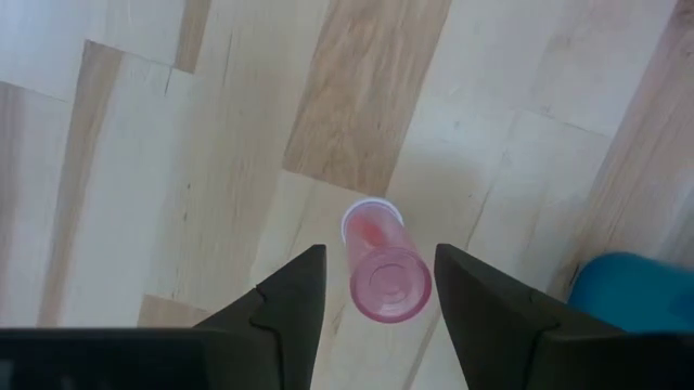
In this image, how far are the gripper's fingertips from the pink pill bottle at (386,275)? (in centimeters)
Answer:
1.7 cm.
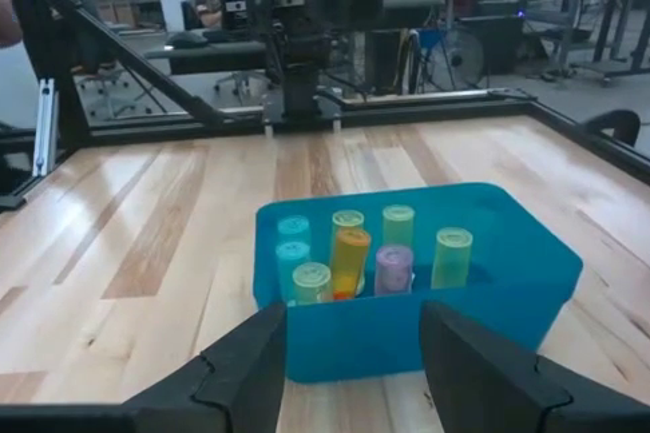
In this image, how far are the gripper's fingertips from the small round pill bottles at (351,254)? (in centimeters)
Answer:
18.0 cm.
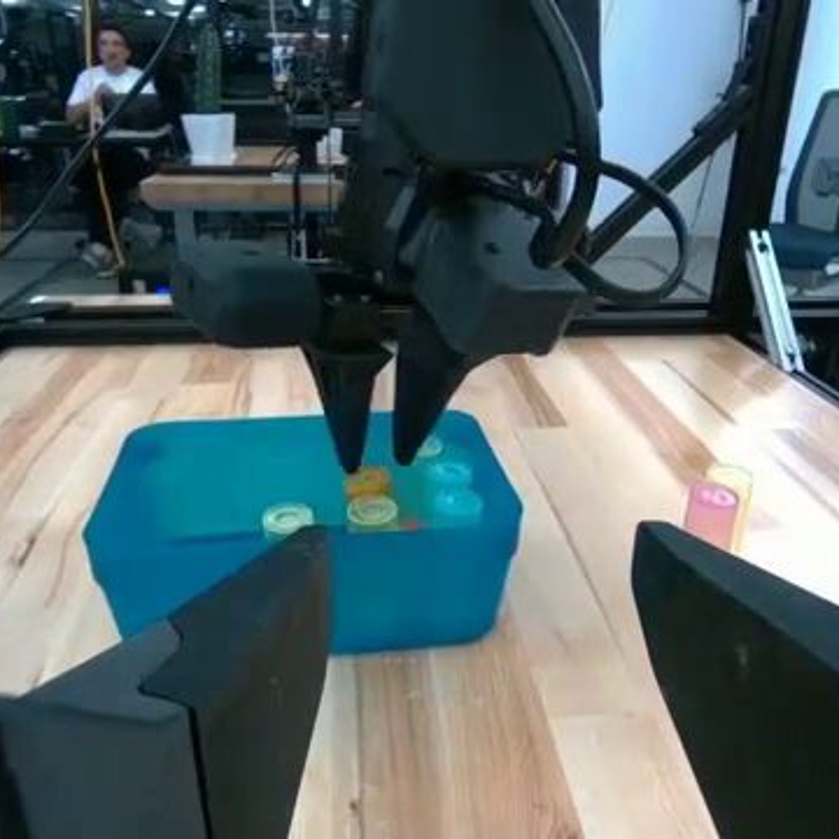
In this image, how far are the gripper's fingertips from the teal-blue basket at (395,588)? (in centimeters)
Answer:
21.9 cm.
